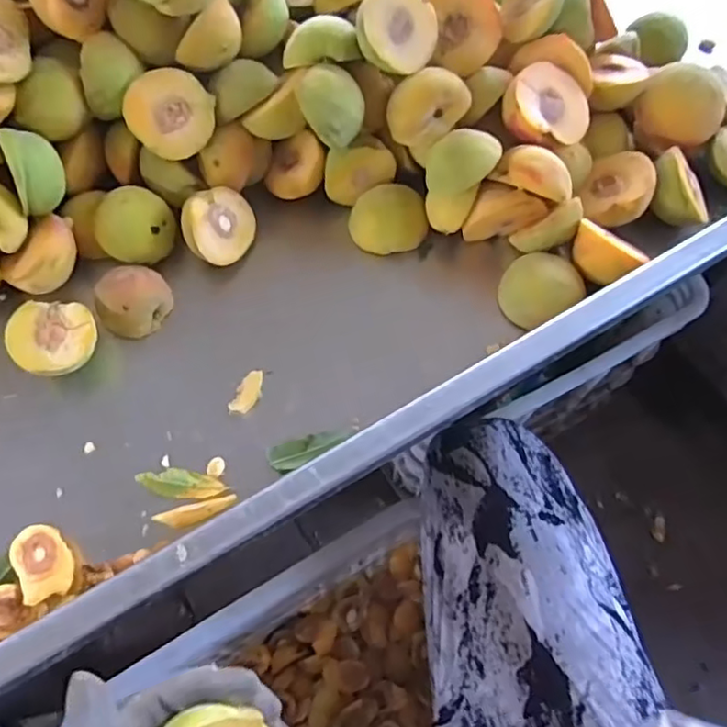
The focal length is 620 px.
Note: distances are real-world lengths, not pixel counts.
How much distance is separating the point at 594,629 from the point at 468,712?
0.339 feet

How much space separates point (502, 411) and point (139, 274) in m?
0.343

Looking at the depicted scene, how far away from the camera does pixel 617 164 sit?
19.06 inches

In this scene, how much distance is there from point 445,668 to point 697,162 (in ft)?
1.430

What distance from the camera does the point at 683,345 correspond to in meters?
0.855

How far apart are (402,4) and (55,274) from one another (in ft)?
1.025

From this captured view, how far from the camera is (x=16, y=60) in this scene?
0.416m

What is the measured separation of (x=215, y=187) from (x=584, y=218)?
281 mm

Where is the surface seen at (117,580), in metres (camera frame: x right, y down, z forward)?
(-0.135, 0.119, 0.339)

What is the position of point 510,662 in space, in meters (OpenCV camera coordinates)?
(0.098, 0.198, 0.411)

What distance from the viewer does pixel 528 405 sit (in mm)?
584

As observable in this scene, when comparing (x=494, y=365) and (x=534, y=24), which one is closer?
(x=494, y=365)

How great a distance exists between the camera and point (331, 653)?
1.929 feet

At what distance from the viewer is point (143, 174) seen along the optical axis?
0.482 m

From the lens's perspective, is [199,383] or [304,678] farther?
[304,678]

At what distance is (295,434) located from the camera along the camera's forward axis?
1.405 ft

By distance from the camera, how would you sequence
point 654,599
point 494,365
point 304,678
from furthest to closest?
point 654,599
point 304,678
point 494,365

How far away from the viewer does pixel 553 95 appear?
45.4 cm

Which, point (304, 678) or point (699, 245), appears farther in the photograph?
point (304, 678)

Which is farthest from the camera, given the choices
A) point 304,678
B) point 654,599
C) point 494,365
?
point 654,599

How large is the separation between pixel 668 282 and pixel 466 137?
0.170 m

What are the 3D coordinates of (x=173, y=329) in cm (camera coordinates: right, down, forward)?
(-14.5, -2.6, 47.1)

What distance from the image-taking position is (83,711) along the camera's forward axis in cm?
26.4
